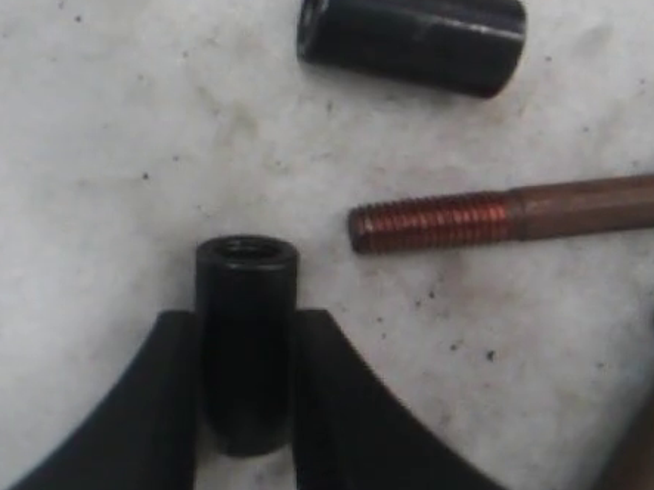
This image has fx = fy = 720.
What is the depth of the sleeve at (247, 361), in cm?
11.7
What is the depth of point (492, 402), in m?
0.140
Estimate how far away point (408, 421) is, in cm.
8.4
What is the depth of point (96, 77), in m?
0.125
